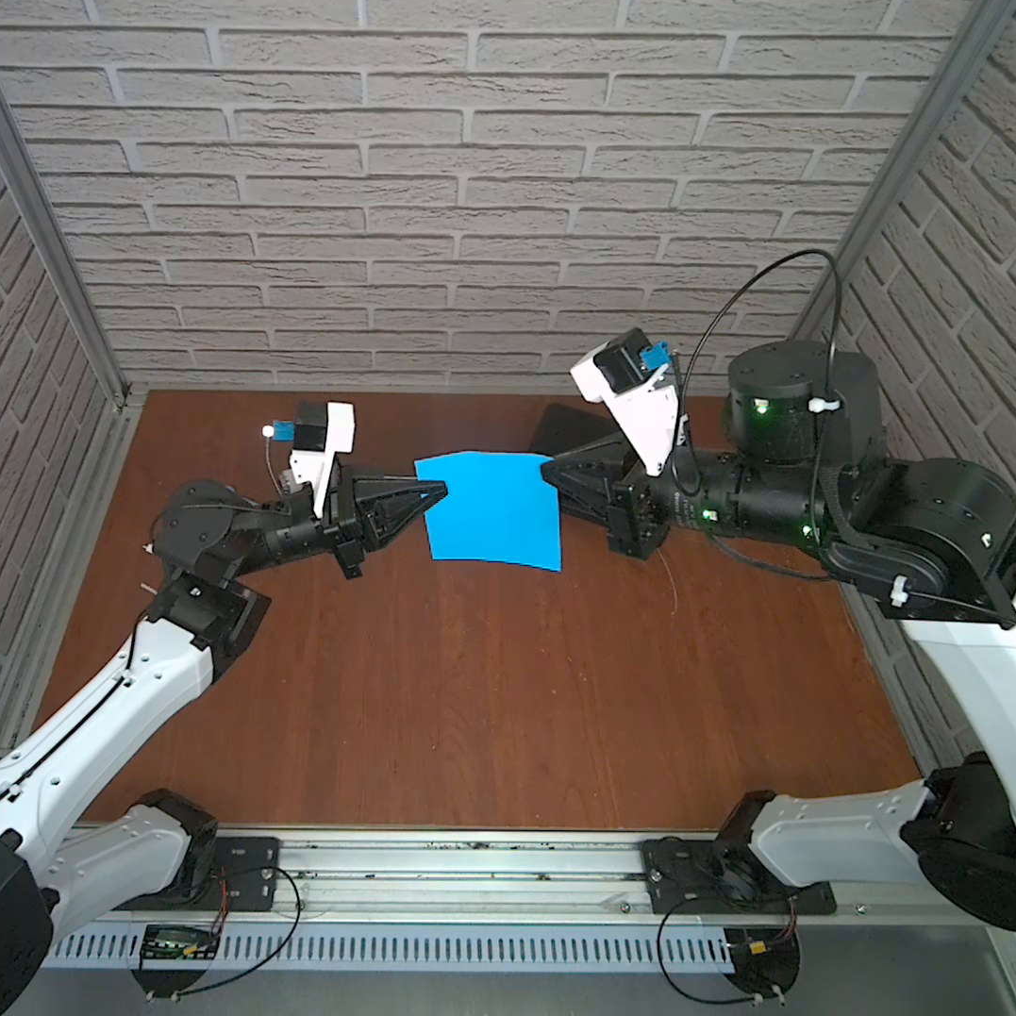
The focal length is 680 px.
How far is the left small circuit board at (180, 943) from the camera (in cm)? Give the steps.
Physical span ≈ 8.9 cm
Edges: (141, 943), (220, 943)
Span in the image = 220 − 141 = 79 px
Distance = focal length × physical span ÷ span in the image = 680 × 8.9 ÷ 79 = 76.6 cm
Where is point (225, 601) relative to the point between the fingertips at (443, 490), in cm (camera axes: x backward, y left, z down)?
1.4, 18.3, 9.3
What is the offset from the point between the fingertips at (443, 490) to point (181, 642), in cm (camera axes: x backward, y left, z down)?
5.4, 20.7, 11.7
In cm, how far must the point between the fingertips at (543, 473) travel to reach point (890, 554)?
24.5
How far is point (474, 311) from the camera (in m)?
1.145
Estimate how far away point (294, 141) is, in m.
0.918
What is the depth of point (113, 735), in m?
0.469
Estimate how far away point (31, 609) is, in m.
1.005
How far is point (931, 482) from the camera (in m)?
0.371
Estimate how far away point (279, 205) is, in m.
0.993
